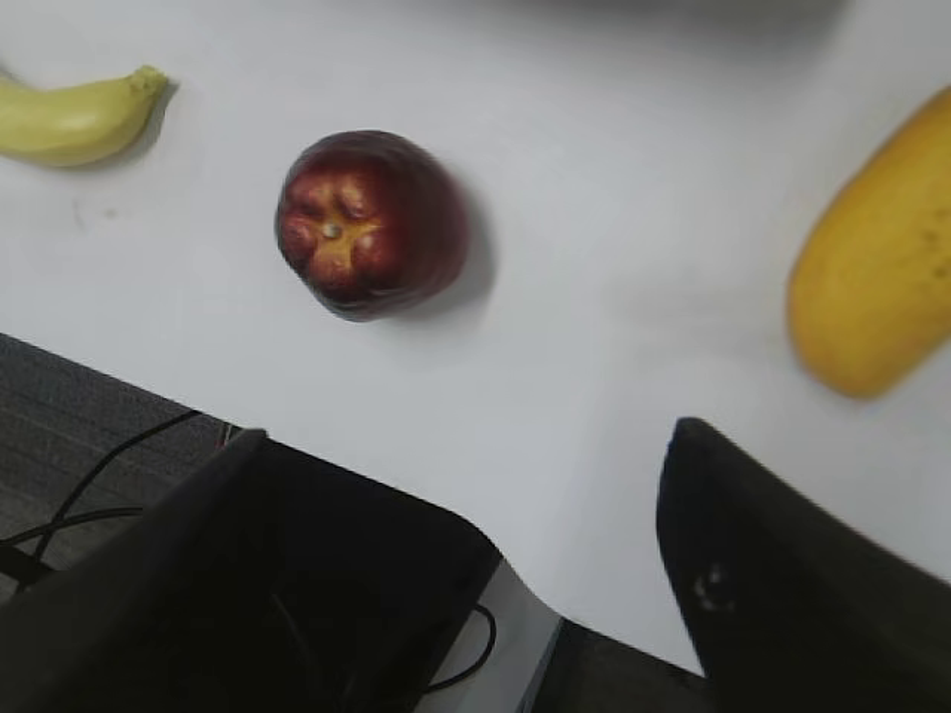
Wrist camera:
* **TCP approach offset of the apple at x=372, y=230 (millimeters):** 139
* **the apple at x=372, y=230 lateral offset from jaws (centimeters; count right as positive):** -3
